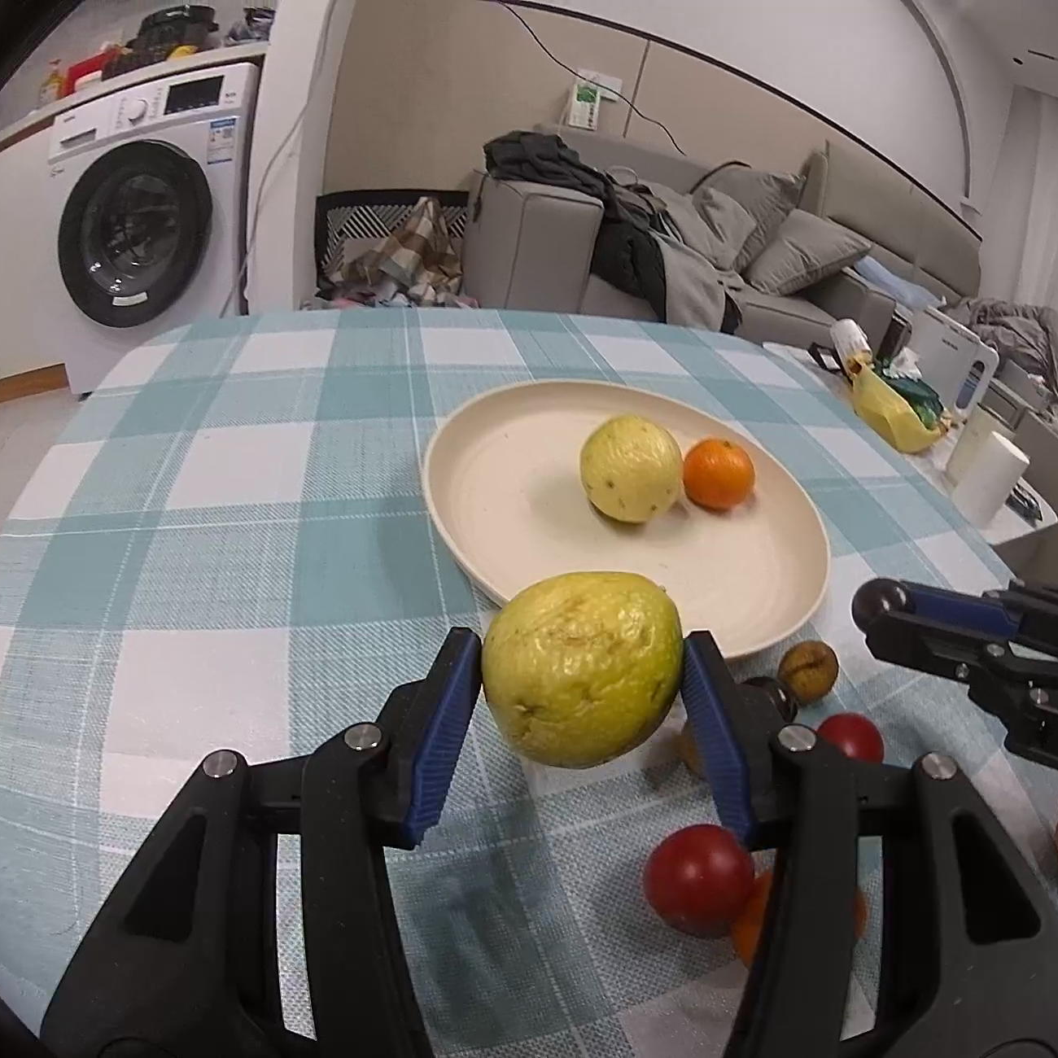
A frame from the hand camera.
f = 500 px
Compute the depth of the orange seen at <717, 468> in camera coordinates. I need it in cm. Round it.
25 cm.

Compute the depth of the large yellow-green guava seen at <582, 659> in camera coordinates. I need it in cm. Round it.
10 cm.

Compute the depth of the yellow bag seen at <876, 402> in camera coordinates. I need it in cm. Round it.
65 cm.

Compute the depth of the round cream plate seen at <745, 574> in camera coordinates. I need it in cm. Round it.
23 cm.

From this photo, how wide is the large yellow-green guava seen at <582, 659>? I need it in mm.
44 mm.

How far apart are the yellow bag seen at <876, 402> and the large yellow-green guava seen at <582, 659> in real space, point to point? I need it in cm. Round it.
74 cm.

